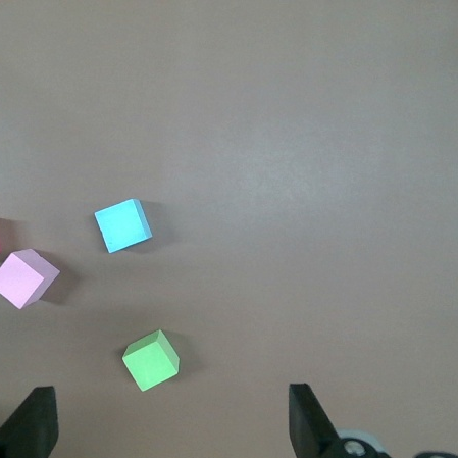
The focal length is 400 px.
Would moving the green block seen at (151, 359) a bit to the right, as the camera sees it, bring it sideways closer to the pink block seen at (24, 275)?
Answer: no
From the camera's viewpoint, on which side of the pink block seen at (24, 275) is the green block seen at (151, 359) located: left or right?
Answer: right
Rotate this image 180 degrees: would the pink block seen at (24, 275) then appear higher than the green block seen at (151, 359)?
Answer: no
